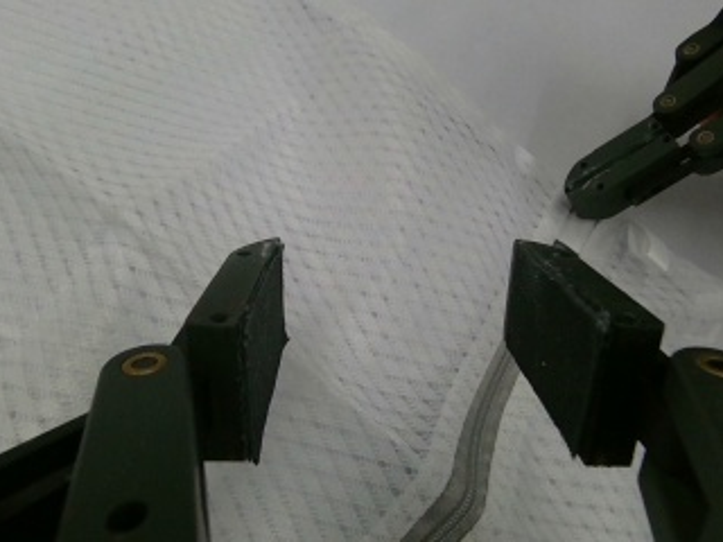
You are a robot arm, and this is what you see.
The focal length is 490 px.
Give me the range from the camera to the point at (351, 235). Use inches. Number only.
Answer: 7.0
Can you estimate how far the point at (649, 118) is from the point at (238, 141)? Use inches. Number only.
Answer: 6.3
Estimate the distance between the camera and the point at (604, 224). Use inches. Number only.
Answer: 8.5
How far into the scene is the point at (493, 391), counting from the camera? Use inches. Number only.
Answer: 6.6
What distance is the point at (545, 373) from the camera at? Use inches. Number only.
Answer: 3.6
